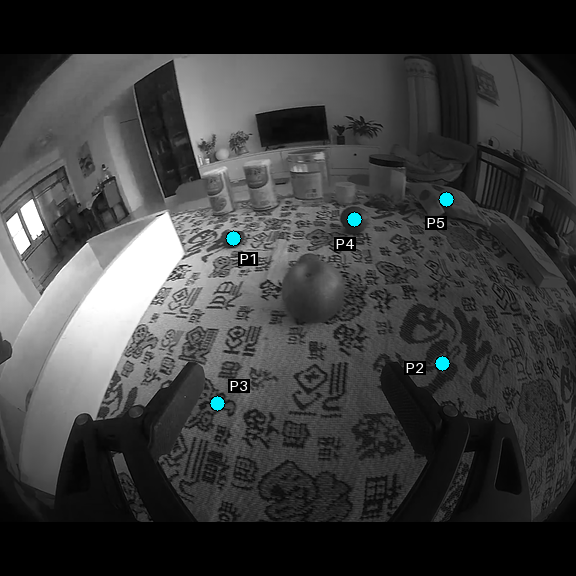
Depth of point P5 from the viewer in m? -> 0.357
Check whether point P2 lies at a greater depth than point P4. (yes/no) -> no
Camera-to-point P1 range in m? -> 0.373
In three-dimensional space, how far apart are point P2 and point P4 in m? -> 0.259
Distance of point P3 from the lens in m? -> 0.189
